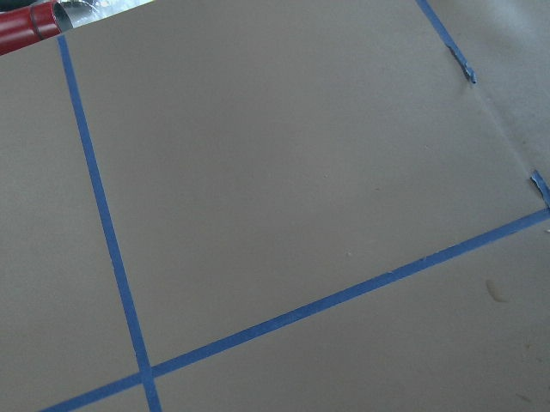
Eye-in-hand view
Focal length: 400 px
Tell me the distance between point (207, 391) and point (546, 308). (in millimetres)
Around 303 millimetres
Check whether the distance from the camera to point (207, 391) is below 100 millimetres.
No
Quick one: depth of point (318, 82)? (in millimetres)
Around 428 millimetres
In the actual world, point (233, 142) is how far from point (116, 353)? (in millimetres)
Around 228 millimetres
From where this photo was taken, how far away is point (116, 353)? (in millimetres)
Around 359 millimetres
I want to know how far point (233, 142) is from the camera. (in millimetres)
Around 414 millimetres
